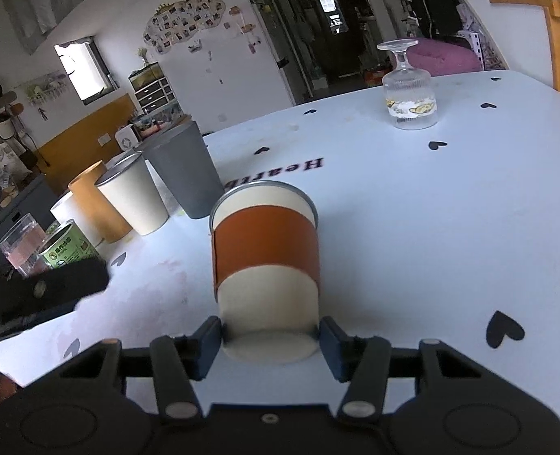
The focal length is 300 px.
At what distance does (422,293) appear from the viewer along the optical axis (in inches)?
7.20

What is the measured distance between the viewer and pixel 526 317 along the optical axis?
0.439 feet

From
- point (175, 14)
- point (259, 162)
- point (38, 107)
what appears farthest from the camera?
point (175, 14)

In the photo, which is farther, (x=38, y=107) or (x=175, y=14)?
(x=175, y=14)

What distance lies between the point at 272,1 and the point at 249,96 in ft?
4.729

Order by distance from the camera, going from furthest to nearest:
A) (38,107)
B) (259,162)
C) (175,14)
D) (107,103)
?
(107,103) > (175,14) > (38,107) > (259,162)

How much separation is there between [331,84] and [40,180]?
3728 mm

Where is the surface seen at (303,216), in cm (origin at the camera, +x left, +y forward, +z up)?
(-1.3, 16.3, 0.6)

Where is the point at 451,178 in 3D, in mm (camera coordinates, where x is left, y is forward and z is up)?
(-171, 266, 52)

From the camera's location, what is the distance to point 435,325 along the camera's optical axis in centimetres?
16.0

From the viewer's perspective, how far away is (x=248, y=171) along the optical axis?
450 millimetres

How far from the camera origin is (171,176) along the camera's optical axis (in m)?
0.345

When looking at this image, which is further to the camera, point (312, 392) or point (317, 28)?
point (317, 28)

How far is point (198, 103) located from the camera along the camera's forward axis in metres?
2.896

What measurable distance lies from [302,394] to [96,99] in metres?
3.279

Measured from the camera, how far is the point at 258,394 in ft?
0.549

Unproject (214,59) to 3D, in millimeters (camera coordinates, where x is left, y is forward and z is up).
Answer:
(625, 2584, 1645)

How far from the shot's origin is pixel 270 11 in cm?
267.4

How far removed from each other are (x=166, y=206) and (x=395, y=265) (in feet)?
1.236

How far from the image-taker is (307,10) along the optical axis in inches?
137.46

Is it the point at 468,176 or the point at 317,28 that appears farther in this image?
the point at 317,28

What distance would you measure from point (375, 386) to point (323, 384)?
111mm

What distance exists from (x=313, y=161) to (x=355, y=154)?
57 millimetres
